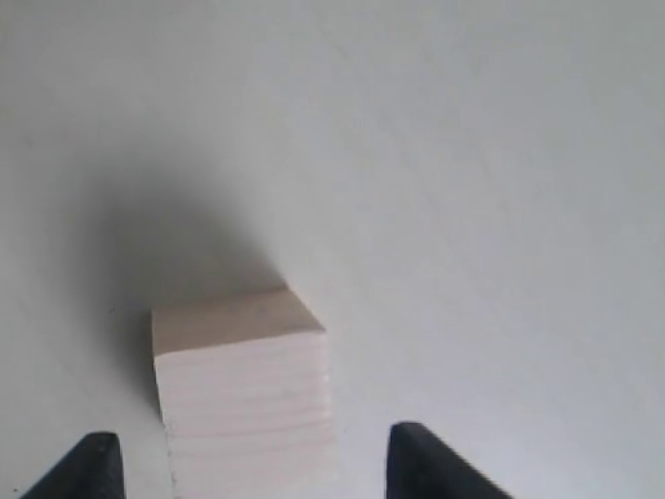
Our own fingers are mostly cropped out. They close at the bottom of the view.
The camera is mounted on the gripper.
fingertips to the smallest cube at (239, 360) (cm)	left by 0.2, up by 0.8 and forward by 3.1
